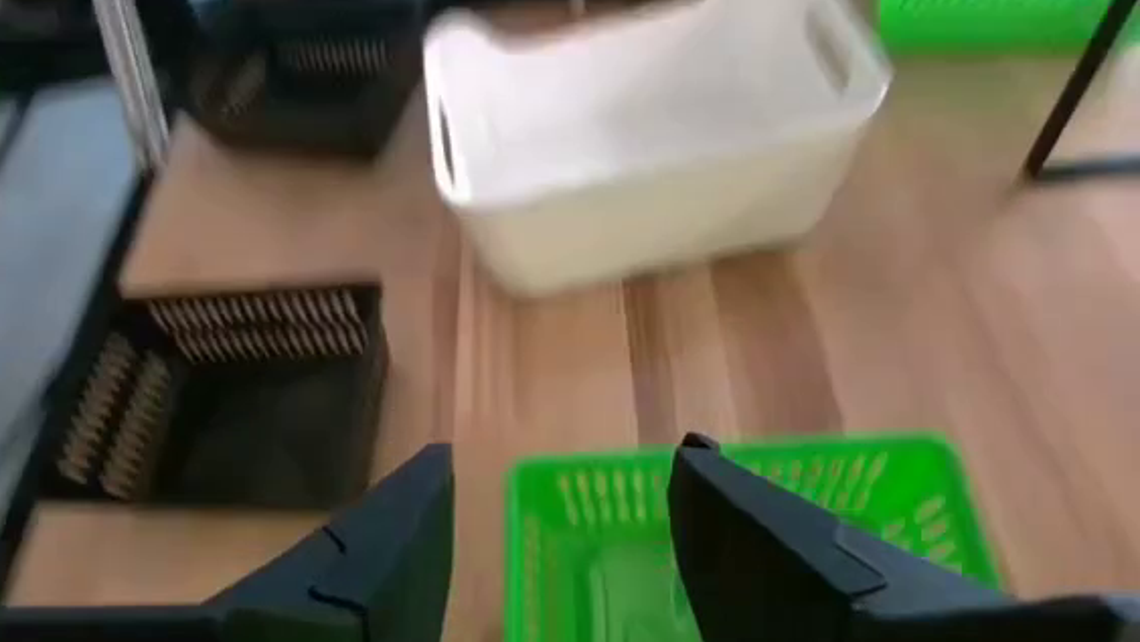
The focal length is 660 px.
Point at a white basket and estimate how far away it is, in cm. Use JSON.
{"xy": [646, 134], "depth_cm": 39.7}
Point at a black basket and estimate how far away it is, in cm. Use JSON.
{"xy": [215, 414], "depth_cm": 35.2}
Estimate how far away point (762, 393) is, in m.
0.301
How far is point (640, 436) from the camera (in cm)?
30.2
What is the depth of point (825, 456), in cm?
23.2
